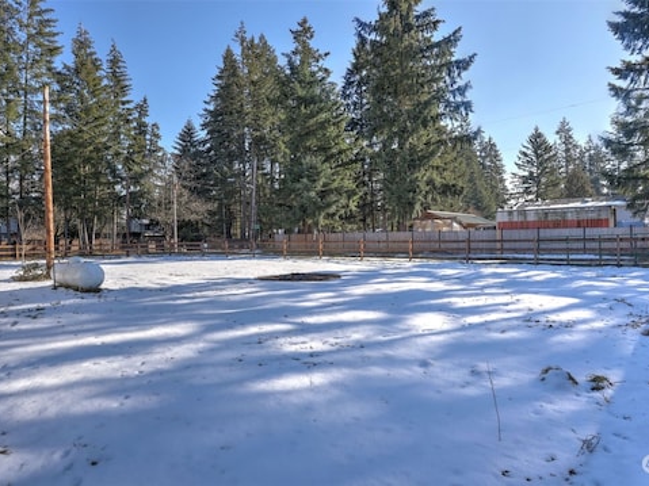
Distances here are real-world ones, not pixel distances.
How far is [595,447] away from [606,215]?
116ft

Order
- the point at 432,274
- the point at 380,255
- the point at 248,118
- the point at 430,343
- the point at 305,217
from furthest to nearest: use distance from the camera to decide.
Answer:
the point at 248,118 > the point at 305,217 > the point at 380,255 > the point at 432,274 > the point at 430,343

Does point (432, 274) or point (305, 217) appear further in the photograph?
point (305, 217)

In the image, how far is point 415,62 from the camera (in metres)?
28.5

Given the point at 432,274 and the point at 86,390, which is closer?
the point at 86,390

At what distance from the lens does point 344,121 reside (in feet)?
111

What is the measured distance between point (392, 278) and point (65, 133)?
107 ft

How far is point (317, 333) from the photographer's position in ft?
20.8

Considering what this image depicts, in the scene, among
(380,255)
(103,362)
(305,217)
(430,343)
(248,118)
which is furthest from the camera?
(248,118)

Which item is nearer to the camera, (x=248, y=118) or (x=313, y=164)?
(x=313, y=164)

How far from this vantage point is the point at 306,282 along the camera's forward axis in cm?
1237

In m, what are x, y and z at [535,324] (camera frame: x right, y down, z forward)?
(3.10, 1.20, 7.01)

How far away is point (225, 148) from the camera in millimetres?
42638

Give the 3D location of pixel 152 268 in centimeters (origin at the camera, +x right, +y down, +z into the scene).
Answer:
(-697, 104, 1841)

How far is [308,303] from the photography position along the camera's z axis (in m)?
8.65

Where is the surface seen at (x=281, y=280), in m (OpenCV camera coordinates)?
(-1.22, 1.05, 12.87)

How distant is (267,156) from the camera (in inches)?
1619

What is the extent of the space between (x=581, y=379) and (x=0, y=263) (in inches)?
1097

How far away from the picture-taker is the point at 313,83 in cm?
3238

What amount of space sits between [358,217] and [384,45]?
16861mm

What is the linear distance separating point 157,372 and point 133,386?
0.40 m

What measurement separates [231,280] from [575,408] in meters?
10.1

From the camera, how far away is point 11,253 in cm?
2772
